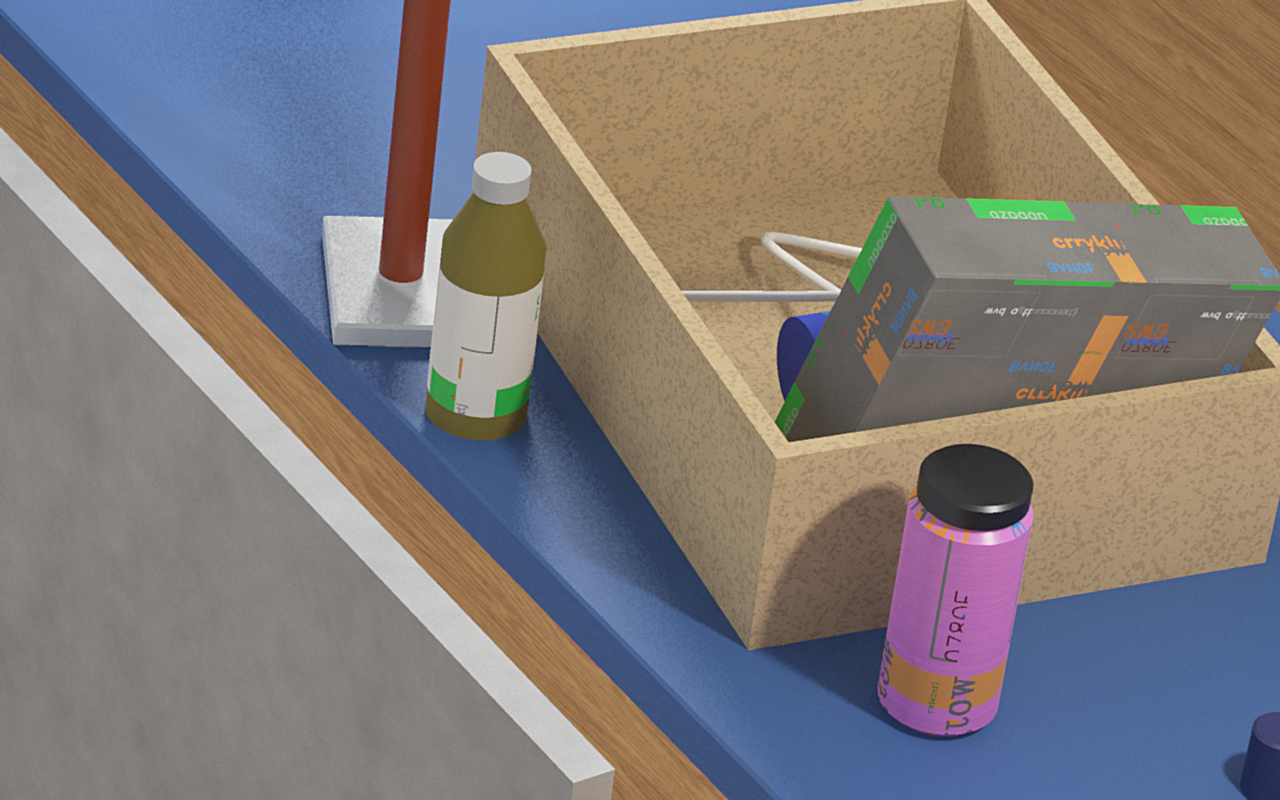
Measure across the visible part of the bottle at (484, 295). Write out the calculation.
True span ≈ 5.4 cm
Endpoints: (437, 290), (540, 301)
Apparent span = √((540 − 437)² + (301 − 290)²) = 104 px
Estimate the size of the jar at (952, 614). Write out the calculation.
True span ≈ 15.1 cm
Endpoints: (932, 735), (982, 445)
Apparent span = √((982 − 932)² + (735 − 445)²) = 294 px
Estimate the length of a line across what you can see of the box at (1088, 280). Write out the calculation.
True span ≈ 23.3 cm
Endpoints: (825, 321), (1265, 253)
Apparent span = √((1265 − 825)² + (321 − 253)²) = 445 px
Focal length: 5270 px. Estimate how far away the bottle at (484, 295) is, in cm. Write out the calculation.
Distance = focal length × true span / apparent span = 5270 × 5.4 / 104 = 273.6 cm
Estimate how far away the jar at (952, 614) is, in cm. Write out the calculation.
Distance = focal length × true span / apparent span = 5270 × 15.1 / 294 = 270.7 cm
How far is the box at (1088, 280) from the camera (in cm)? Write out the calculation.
Distance = focal length × true span / apparent span = 5270 × 23.3 / 445 = 275.9 cm
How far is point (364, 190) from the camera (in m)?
2.994
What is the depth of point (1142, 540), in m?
2.744
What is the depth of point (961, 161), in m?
3.038
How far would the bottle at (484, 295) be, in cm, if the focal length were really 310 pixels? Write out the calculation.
Distance = focal length × true span / apparent span = 310 × 5.4 / 104 = 16.1 cm
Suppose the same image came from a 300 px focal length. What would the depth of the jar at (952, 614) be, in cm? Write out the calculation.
Distance = focal length × true span / apparent span = 300 × 15.1 / 294 = 15.4 cm
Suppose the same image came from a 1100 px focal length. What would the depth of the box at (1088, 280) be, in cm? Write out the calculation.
Distance = focal length × true span / apparent span = 1100 × 23.3 / 445 = 57.6 cm
